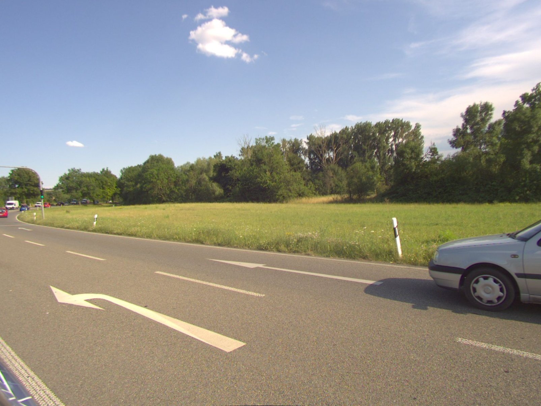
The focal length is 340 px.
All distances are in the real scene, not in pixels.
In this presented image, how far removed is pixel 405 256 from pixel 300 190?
59.0 meters

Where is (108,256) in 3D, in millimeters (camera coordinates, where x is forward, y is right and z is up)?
(10308, -5003, -1600)

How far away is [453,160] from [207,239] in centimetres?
3414

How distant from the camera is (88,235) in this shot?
19.2 m

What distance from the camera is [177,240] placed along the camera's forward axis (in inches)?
561

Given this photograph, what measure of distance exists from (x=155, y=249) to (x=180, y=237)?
2.64 m

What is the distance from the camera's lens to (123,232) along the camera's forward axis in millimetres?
17619

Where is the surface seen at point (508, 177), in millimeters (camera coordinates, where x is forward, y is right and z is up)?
(35127, 24498, 2560)

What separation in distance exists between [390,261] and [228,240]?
5982mm

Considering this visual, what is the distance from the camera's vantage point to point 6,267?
8626mm

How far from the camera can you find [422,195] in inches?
1623

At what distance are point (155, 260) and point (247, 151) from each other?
71558 mm

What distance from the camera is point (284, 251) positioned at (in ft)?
33.9

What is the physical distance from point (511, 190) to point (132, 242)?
3639cm

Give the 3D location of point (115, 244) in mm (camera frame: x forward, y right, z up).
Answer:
(13575, -6275, -1651)

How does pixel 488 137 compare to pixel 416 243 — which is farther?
pixel 488 137

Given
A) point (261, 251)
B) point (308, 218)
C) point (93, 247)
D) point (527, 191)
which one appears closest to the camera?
point (261, 251)

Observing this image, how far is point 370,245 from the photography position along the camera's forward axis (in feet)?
34.4

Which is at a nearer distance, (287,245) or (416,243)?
(416,243)

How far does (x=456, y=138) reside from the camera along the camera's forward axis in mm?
42856

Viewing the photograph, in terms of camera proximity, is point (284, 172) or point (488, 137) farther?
point (284, 172)

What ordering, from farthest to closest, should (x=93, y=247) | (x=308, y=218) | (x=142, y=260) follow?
(x=308, y=218) > (x=93, y=247) > (x=142, y=260)

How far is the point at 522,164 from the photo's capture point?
3684cm
